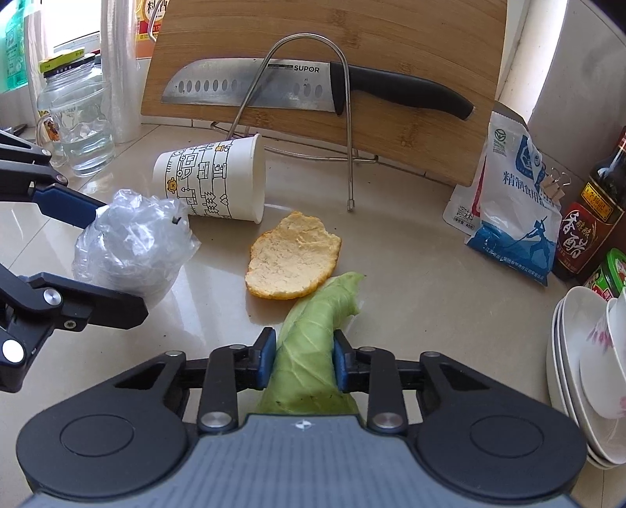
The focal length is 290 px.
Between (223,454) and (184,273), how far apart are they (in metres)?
0.171

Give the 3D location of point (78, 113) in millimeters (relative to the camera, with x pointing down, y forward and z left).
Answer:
(-161, 200, 232)

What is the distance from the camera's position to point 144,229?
0.091m

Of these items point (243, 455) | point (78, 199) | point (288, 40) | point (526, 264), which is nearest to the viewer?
point (243, 455)

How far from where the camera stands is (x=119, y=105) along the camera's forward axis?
0.268m

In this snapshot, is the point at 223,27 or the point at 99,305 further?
the point at 223,27

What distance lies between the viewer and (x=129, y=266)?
0.305ft

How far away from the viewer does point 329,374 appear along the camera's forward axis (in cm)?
11.2

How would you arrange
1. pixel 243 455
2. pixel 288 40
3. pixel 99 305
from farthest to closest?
pixel 288 40 → pixel 99 305 → pixel 243 455

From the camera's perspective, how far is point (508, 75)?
0.278 m

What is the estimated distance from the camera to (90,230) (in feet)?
0.371

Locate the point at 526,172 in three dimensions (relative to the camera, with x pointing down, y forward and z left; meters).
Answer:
(-0.105, 0.237, -0.243)

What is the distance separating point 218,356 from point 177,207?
0.179 ft

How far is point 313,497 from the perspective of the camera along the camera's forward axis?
35mm

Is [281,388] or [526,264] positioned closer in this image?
[281,388]

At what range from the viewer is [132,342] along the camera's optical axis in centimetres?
15.5

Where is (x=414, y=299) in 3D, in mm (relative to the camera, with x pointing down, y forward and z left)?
(23, 210, -85)

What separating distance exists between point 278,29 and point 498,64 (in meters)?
0.215

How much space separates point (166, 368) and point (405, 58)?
28.6cm

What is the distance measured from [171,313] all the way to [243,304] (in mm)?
48

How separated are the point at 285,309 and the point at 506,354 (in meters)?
0.180

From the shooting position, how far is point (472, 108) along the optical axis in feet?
0.628
